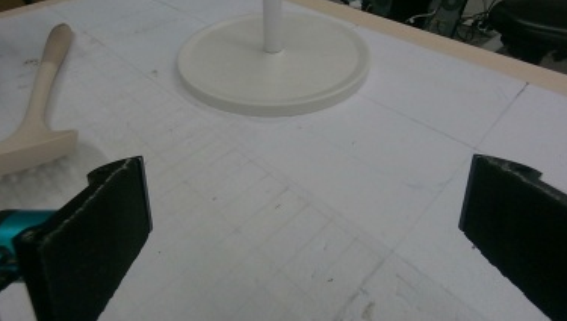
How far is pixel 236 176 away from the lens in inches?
9.53

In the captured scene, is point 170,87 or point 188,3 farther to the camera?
point 188,3

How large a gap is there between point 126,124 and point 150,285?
157 mm

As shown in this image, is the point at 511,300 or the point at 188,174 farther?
the point at 188,174

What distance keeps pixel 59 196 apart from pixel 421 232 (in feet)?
0.814

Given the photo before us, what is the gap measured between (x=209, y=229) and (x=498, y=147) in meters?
0.229

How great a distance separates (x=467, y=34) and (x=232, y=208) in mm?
1986

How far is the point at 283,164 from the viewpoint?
0.251m

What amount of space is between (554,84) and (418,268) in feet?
0.888

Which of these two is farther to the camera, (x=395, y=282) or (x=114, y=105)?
(x=114, y=105)

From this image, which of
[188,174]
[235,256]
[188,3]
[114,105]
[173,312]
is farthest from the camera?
[188,3]

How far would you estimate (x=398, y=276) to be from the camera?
0.622 ft

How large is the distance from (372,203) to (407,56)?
0.216m

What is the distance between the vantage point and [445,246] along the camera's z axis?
0.203m

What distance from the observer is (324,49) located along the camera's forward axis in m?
0.358

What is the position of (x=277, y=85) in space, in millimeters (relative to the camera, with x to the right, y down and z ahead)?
(-6, -70, 308)

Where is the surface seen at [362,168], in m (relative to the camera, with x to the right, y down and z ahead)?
(0.058, 0.006, 0.248)

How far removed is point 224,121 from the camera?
0.287 m

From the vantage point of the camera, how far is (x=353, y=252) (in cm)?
20.0

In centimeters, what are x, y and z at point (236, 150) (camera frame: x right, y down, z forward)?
(-3.8, -0.8, 26.1)

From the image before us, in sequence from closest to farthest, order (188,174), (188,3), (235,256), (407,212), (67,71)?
(235,256) → (407,212) → (188,174) → (67,71) → (188,3)

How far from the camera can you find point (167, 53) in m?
0.377

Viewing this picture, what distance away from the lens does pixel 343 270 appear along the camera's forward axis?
192 mm
